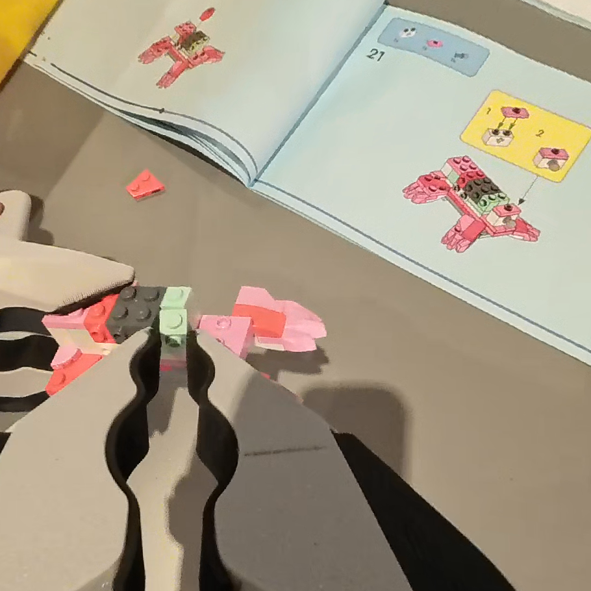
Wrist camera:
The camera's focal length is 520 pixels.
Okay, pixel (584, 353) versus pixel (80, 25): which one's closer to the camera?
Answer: Pixel (584, 353).
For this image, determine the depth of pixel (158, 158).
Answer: 30.0 cm.
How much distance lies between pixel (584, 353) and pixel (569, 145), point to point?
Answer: 10.2 cm.
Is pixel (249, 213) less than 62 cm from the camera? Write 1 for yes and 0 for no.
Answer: 1
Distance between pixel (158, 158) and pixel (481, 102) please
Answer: 16.6 cm.
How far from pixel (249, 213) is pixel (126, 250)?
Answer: 6.9 cm.
